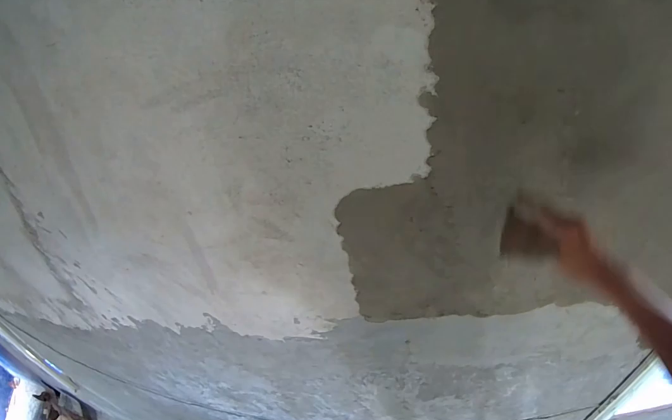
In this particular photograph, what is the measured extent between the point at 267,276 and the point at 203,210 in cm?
20.1

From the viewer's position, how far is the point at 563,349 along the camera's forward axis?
873mm

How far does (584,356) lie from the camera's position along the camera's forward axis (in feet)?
2.94

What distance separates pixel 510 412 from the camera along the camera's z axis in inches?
48.64

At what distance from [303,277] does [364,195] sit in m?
0.26

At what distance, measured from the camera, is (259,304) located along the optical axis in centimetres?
89.6

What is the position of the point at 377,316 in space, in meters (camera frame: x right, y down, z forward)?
(0.090, 0.243, 0.866)

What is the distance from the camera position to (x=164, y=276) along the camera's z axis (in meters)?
0.88

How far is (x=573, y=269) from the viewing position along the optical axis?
0.39 meters

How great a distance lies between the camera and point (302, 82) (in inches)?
19.58

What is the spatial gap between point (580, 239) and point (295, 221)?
459 mm

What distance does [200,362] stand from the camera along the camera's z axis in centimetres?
125.1

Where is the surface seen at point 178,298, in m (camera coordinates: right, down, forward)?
(-0.420, 0.214, 0.940)

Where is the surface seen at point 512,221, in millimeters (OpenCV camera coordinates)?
(223, 13, 459)

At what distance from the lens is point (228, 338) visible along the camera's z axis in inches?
41.49

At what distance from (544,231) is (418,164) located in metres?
0.21
